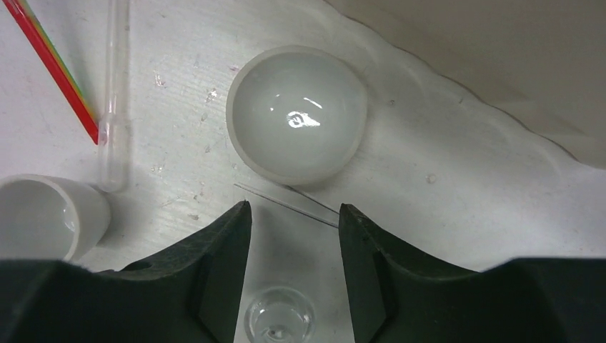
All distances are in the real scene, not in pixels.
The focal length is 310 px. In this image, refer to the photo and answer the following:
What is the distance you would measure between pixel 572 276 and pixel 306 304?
0.15 metres

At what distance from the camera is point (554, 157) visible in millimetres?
170

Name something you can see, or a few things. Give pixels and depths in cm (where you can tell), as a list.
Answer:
- white dish [296,113]: 16.6 cm
- clear vial [279,319]

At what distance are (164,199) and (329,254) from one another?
9.4 centimetres

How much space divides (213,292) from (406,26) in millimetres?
157

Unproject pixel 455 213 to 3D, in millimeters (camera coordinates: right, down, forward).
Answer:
(85, 23, 169)

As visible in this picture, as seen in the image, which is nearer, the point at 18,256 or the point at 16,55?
the point at 18,256

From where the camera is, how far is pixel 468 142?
0.554 ft

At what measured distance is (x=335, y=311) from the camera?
6.67 inches

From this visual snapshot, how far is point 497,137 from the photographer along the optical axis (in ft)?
0.56

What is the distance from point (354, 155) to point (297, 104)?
0.04 metres

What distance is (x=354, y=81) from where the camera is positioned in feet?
0.55

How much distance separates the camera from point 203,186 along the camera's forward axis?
167 millimetres

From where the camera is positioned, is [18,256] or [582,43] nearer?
[18,256]

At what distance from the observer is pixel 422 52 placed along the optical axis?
16.5cm

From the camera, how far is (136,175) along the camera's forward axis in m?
0.17

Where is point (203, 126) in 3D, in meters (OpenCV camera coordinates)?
(-0.052, -0.024, 0.166)
